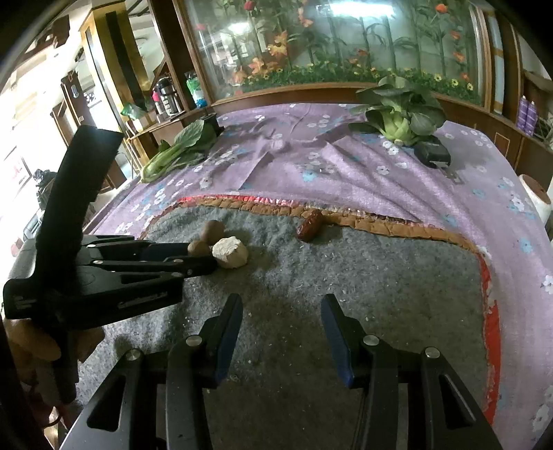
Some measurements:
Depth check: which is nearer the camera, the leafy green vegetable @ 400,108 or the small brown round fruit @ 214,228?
the small brown round fruit

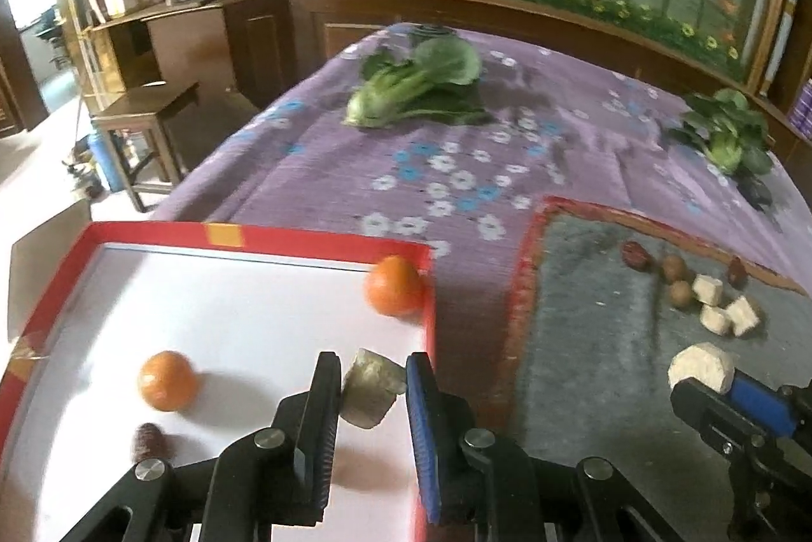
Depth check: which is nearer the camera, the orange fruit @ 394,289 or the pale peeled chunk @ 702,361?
the pale peeled chunk

